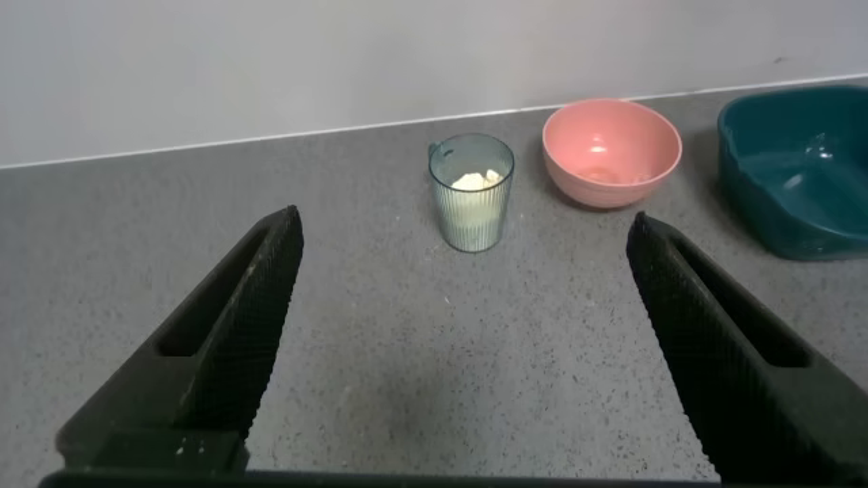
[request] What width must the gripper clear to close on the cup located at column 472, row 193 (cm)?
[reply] 7.3 centimetres
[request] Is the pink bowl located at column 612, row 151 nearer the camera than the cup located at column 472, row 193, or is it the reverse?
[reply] the cup
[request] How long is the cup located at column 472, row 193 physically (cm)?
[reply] 12.9 centimetres
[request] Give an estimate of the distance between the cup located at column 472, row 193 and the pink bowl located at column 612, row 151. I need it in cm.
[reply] 23.7 centimetres
